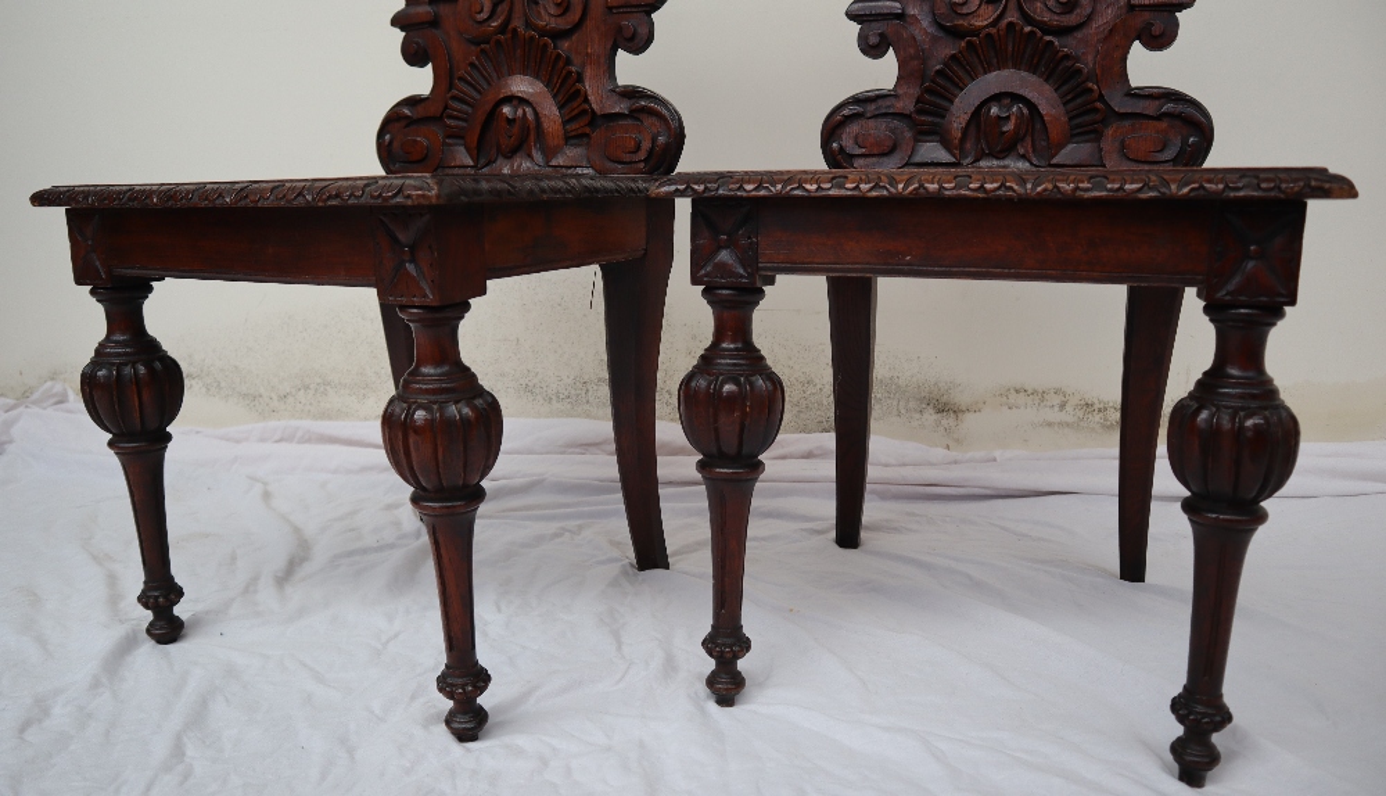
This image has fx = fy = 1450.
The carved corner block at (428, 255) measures 7.1 cm across.
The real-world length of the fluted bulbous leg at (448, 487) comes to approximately 32.7 cm.
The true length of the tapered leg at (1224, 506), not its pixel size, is 34.0 cm.
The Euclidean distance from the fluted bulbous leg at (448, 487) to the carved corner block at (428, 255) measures 17.7 cm.
